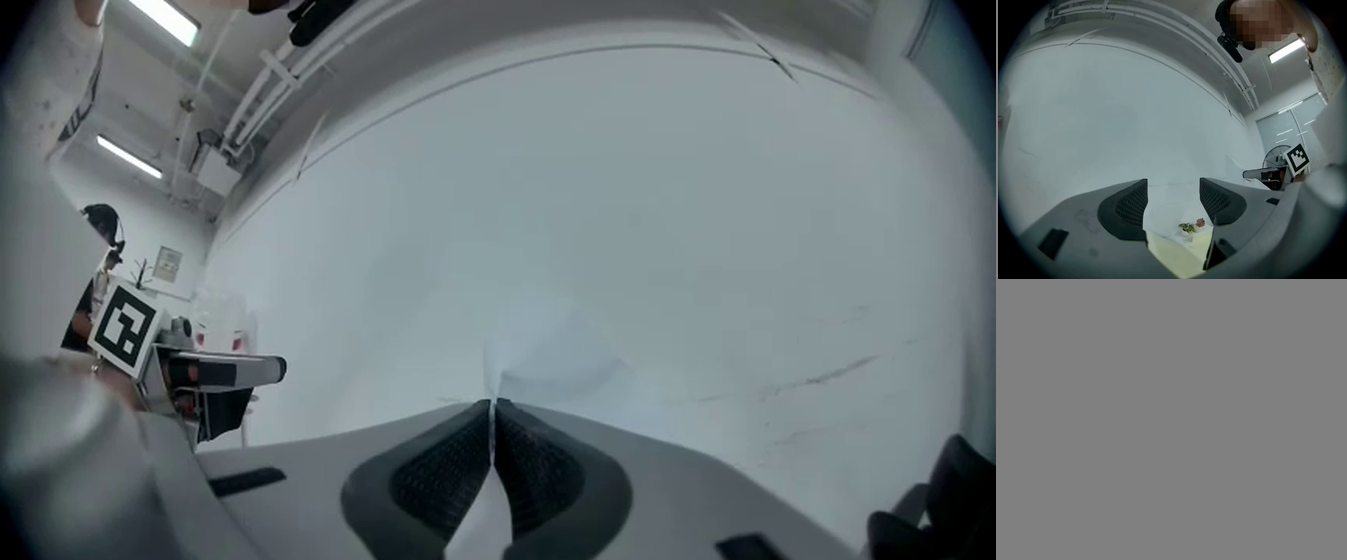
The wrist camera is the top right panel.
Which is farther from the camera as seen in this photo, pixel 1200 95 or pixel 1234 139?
pixel 1234 139

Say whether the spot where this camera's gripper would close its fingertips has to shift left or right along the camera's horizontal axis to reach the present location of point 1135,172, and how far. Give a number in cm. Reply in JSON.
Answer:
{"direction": "left", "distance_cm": 17.7}

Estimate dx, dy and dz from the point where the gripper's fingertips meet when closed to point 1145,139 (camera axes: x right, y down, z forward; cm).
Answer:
(-15.3, -5.0, 29.1)

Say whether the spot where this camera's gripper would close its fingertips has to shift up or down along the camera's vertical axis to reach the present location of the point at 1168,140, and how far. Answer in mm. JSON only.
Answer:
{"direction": "up", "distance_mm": 46}

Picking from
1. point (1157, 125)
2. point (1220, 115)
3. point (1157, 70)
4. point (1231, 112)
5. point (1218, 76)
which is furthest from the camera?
point (1218, 76)

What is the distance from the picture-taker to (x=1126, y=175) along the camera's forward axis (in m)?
0.310

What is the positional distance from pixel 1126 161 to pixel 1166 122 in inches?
12.30

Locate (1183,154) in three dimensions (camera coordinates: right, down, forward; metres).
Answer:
(0.061, 0.098, 0.494)

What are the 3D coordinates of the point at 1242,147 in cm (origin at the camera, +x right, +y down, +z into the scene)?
(119.2, 14.5, 118.0)

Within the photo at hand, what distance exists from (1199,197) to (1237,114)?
2189 mm

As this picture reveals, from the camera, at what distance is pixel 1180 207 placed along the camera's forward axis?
375 millimetres

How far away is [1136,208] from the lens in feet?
0.201

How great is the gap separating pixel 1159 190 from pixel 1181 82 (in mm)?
940

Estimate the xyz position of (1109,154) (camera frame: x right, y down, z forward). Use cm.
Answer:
(-27.4, 6.8, 29.6)

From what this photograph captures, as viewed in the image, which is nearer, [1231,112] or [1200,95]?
[1200,95]

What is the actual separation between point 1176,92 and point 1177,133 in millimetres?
380

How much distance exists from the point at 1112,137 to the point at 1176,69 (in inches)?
38.62

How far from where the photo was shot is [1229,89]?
6.702 ft

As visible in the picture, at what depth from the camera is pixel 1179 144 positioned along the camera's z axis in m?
0.502

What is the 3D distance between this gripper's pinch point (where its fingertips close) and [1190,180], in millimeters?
418

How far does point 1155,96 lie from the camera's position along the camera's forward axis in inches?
20.36

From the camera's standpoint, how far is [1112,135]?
1.063 feet

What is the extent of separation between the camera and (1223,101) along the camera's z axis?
1264mm

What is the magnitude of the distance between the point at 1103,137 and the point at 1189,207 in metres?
0.589

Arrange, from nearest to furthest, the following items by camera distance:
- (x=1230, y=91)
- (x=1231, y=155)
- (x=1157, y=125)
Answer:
(x=1157, y=125), (x=1231, y=155), (x=1230, y=91)

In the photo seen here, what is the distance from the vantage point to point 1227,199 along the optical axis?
47 millimetres

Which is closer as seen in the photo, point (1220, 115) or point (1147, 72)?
point (1147, 72)
